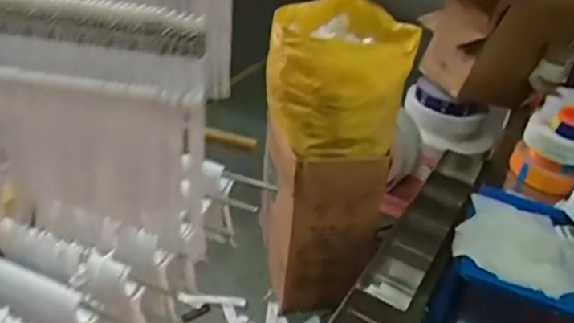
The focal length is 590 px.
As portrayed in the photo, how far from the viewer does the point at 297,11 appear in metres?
1.550

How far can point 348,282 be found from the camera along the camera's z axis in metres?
1.735

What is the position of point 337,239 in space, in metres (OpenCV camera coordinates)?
(0.140, 0.217, 1.625)

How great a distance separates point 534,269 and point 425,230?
323 mm

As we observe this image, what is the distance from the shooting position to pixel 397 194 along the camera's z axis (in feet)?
6.889

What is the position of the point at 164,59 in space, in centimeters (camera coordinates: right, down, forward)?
(-3.1, -2.6, 15.1)

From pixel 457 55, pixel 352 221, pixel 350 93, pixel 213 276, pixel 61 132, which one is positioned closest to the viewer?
pixel 61 132

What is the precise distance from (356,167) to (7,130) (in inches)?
53.13

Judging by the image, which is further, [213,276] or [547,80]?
[547,80]

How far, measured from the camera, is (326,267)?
5.430 ft

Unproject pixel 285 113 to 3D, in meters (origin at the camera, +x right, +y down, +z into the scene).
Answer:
(-0.004, -0.120, 1.473)

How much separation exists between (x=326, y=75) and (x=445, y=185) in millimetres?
637

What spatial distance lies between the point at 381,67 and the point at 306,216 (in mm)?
484

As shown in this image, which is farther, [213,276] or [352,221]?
[213,276]

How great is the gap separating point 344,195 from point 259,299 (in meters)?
0.507

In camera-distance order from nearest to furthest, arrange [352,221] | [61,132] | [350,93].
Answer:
[61,132] < [350,93] < [352,221]

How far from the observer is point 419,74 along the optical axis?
2360 millimetres

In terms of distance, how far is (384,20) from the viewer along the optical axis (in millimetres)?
1611

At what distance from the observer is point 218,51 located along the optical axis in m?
0.266

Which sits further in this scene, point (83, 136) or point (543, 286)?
point (543, 286)

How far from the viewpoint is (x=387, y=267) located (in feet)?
4.948

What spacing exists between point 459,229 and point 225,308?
0.725 metres

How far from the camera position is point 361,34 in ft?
5.661
